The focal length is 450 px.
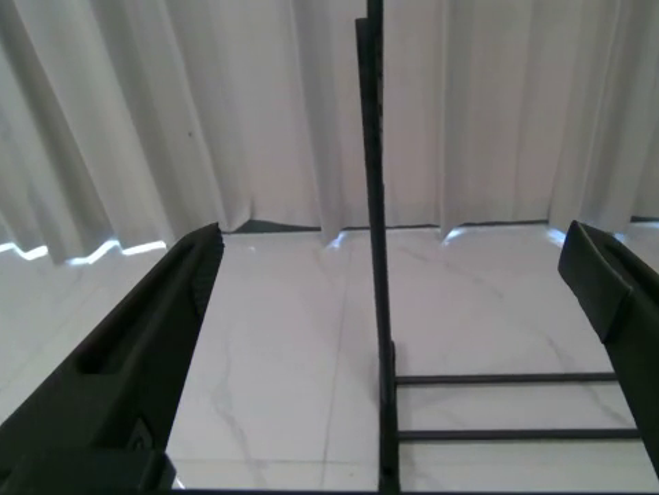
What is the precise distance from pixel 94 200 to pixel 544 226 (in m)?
1.550

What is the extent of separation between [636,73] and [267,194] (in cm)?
120.6

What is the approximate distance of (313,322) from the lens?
1202mm

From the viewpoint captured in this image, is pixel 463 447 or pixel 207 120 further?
pixel 207 120

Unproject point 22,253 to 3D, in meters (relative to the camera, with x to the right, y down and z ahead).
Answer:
(-1.092, 0.022, 1.648)

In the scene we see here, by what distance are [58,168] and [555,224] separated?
5.362 ft

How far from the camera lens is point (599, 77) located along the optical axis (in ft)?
4.061

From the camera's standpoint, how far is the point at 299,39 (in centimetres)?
126.5

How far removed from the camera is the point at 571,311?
3.701 feet

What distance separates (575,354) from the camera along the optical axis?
100.7 cm

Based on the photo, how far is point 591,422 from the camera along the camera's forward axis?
2.779 ft

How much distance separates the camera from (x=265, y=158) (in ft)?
5.036

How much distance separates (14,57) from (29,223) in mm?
554

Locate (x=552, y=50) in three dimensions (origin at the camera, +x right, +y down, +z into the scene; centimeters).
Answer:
(64.3, -56.8, 123.5)

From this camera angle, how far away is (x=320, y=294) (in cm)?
131.0

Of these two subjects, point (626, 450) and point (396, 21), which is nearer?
point (626, 450)

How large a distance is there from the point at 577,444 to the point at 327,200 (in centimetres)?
99.7

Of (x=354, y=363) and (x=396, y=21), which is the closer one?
(x=354, y=363)

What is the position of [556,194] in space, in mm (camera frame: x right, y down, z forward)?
(759, -176, 1434)

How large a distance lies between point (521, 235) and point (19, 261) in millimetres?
1737

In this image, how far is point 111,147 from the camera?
1.457 m

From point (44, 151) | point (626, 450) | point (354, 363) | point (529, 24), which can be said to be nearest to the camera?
point (626, 450)

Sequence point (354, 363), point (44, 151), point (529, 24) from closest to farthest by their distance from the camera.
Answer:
1. point (354, 363)
2. point (529, 24)
3. point (44, 151)
